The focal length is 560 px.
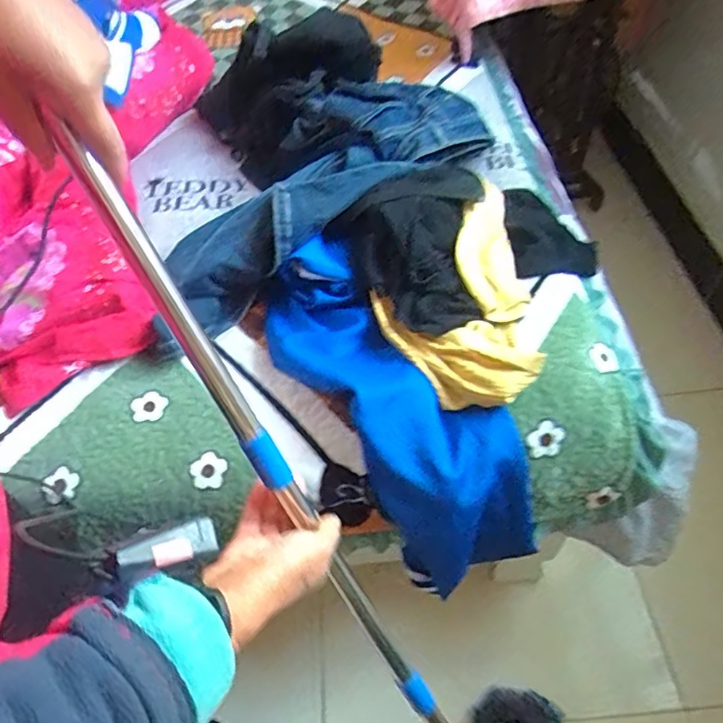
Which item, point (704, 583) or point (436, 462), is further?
point (704, 583)

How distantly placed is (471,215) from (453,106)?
0.800 ft

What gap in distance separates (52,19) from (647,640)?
1160mm

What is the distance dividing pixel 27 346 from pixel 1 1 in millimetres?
547

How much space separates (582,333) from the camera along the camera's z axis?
715mm

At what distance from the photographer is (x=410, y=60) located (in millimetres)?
1264

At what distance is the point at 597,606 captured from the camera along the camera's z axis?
40.25 inches

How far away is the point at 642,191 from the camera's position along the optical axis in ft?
5.41

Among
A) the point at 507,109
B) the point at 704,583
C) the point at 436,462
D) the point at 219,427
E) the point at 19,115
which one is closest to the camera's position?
the point at 19,115

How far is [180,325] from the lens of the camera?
41.6 cm

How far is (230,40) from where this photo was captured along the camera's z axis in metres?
1.37

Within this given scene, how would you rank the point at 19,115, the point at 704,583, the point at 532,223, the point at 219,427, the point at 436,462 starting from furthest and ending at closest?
the point at 704,583
the point at 532,223
the point at 219,427
the point at 436,462
the point at 19,115

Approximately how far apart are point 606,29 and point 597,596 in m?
1.16

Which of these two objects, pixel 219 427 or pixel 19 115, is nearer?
pixel 19 115

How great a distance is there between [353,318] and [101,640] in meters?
0.48

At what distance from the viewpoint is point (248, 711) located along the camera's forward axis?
93.3 centimetres

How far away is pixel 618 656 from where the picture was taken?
97.5 centimetres

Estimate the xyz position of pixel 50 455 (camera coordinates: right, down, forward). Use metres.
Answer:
(-0.380, 0.115, 0.685)

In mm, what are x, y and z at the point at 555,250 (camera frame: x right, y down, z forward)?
(275, -158, 797)

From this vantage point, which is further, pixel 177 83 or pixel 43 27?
pixel 177 83

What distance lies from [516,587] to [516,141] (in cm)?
82.8

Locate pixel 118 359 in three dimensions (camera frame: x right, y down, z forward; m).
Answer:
(-0.321, -0.002, 0.741)

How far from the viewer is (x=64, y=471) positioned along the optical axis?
0.68m
